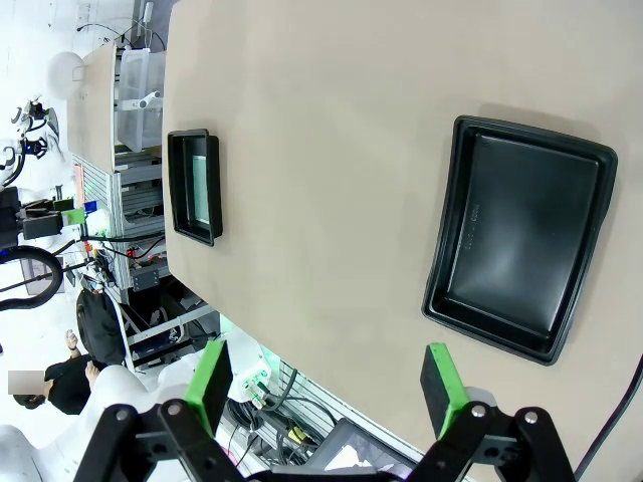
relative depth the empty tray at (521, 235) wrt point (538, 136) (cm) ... 5.3
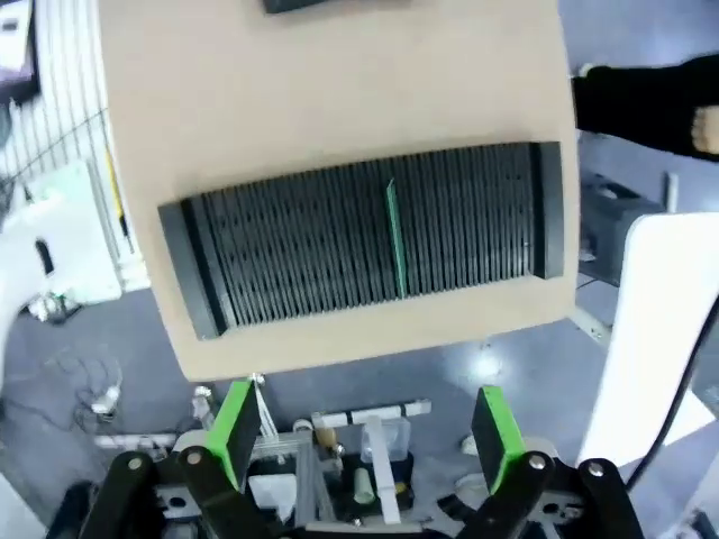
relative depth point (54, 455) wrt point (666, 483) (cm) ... -46.7
